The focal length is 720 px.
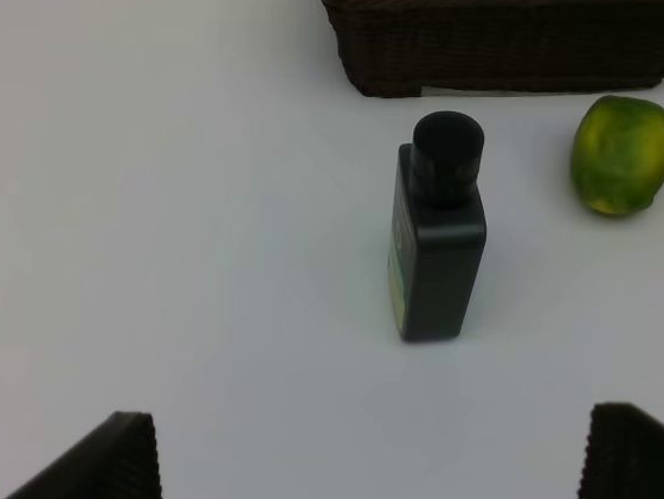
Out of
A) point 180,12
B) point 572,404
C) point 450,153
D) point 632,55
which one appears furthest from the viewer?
point 180,12

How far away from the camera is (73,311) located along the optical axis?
425mm

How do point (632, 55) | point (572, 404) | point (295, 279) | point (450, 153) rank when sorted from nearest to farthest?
1. point (450, 153)
2. point (572, 404)
3. point (295, 279)
4. point (632, 55)

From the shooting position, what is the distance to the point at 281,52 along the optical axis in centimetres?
56.5

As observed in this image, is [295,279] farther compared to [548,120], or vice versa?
[548,120]

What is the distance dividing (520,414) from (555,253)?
0.375 feet

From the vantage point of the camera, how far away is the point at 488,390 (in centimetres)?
39.3

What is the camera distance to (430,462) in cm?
36.9

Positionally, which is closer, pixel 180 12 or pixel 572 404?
pixel 572 404

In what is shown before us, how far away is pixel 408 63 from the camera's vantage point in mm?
499

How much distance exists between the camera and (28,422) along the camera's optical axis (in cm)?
38.4

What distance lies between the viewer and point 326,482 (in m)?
0.363

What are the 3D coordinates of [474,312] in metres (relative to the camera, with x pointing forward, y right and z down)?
(0.423, 0.084, 0.037)

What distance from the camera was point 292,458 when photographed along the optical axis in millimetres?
371

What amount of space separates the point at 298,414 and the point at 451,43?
26.4 centimetres

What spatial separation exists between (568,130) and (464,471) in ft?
0.872

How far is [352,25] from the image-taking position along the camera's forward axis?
0.469 meters

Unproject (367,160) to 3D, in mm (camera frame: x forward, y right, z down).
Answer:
(497, 25, -62)

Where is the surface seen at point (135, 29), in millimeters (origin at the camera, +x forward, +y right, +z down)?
(583, -156, -175)

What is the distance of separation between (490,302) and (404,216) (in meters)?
0.101

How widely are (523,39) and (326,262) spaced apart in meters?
0.201

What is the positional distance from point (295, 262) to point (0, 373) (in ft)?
0.574
